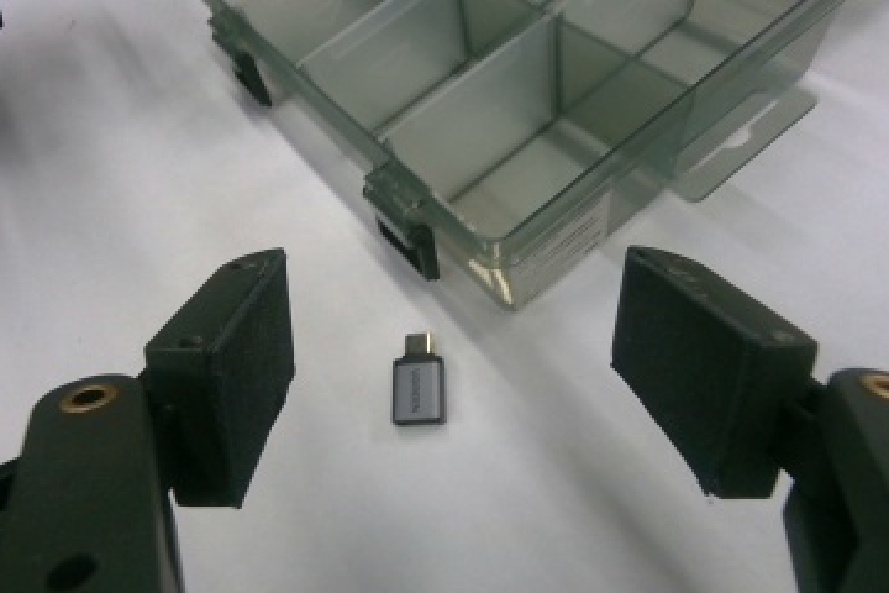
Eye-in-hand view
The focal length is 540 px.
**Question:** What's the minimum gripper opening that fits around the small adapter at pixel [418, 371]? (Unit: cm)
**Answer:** 1.4 centimeters.

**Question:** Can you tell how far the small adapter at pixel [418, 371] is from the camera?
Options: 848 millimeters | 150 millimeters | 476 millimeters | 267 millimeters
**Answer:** 150 millimeters

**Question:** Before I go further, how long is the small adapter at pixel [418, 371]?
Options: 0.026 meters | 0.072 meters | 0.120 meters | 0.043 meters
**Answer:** 0.026 meters

